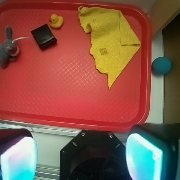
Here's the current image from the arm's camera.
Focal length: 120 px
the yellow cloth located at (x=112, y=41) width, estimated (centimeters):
12.0
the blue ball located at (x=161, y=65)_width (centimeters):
4.2
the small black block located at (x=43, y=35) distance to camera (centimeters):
28.3
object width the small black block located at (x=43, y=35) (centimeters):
4.2
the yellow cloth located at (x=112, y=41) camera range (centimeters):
29.5
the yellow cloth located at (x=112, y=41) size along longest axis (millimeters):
169
